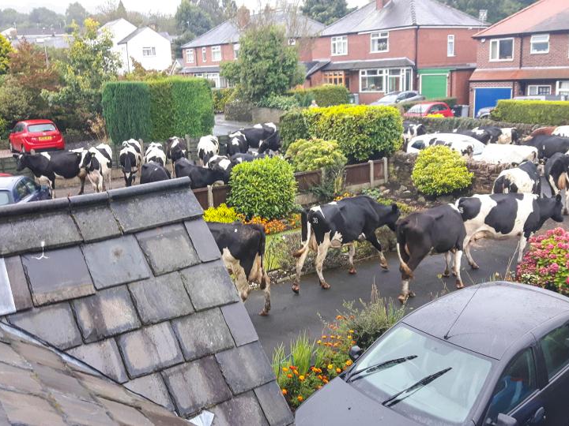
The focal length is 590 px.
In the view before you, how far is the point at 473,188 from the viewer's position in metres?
17.6

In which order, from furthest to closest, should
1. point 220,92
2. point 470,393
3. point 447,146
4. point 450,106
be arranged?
point 220,92, point 450,106, point 447,146, point 470,393

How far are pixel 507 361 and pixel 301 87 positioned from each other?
119 feet

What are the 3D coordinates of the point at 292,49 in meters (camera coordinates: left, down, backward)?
(-0.55, -10.83, -39.13)

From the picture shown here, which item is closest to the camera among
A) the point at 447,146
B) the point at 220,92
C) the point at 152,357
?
the point at 152,357

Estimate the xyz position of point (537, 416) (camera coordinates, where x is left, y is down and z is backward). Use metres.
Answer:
(-2.58, 2.08, -6.05)

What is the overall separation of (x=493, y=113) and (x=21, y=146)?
23.9 m

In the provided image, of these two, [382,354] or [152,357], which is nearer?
[152,357]

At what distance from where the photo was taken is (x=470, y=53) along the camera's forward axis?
4929 cm

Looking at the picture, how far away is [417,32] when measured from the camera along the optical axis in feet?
151

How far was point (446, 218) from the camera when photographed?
11.6 meters

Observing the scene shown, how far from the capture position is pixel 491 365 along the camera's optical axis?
19.8 feet

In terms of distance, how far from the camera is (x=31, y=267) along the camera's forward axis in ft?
10.1

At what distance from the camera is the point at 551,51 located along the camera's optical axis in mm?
38796

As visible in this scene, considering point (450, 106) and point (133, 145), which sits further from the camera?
point (450, 106)

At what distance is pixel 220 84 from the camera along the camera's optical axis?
6289 centimetres

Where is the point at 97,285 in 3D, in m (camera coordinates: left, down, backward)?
(0.99, 0.39, -3.12)

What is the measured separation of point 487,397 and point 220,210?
10964mm

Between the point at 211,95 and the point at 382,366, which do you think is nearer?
the point at 382,366

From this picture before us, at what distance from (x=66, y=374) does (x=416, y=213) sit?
9.42 metres

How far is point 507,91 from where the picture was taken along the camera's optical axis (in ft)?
134

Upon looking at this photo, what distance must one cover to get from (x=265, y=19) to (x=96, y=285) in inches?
1645

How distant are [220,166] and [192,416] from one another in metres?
15.2
